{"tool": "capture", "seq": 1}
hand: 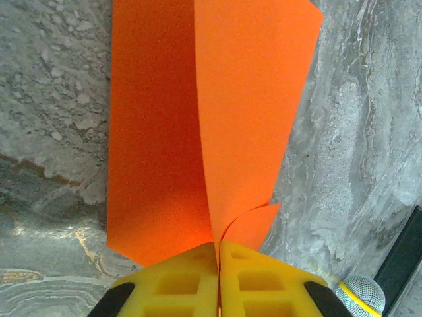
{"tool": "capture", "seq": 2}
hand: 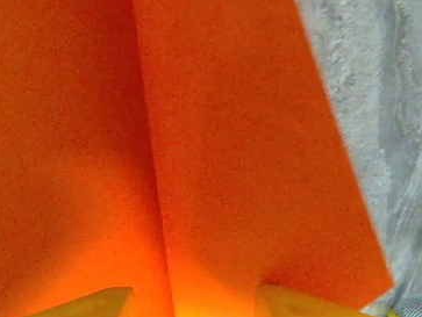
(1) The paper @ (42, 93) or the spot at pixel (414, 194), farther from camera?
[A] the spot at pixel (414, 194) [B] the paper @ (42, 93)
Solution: A
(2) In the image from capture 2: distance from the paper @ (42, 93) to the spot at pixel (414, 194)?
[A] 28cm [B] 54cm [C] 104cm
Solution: A
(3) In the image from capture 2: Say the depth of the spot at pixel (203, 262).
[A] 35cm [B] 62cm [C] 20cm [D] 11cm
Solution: D
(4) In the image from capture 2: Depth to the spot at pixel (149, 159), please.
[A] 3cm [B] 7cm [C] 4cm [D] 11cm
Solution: D
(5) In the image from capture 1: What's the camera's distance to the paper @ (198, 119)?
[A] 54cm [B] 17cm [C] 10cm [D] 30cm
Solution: C
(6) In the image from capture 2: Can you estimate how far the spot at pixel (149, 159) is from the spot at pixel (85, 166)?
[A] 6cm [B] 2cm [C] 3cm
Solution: B
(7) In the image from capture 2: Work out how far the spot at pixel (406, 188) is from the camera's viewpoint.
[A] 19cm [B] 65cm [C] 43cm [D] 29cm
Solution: D
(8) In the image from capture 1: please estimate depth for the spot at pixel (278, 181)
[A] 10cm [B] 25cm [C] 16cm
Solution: C
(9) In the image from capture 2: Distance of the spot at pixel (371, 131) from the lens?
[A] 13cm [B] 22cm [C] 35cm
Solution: B
